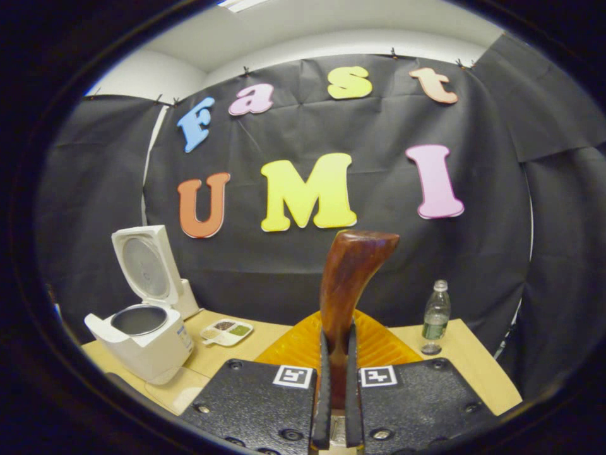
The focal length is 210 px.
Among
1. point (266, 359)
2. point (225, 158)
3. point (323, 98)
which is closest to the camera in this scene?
point (266, 359)

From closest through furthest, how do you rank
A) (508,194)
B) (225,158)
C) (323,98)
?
(508,194) → (323,98) → (225,158)

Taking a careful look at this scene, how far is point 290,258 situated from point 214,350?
17.75 inches

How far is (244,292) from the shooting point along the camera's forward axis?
2.518ft

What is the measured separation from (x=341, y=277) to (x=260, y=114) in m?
0.93

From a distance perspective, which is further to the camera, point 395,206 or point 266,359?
point 395,206

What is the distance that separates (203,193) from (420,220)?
875 millimetres

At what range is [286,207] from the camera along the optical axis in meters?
0.74

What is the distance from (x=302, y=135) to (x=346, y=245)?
0.77m

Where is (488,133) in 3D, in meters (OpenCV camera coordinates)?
(0.738, -0.463, 0.485)

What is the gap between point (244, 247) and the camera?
0.77 meters

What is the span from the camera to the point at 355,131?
0.68m

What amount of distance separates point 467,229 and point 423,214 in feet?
0.64

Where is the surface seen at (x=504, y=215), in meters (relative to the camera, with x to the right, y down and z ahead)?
(0.759, -0.062, 0.487)

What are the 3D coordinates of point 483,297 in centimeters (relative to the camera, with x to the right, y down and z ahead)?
(70.5, 32.3, 52.7)

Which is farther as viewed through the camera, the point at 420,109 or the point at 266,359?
the point at 420,109

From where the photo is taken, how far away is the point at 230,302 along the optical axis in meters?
0.78

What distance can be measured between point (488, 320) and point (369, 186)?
33.44 inches

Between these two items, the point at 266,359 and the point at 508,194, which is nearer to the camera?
the point at 266,359

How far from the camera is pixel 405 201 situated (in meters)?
0.62

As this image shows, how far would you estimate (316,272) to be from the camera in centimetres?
70.3

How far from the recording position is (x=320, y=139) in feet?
2.34

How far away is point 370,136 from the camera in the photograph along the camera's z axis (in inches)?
25.92
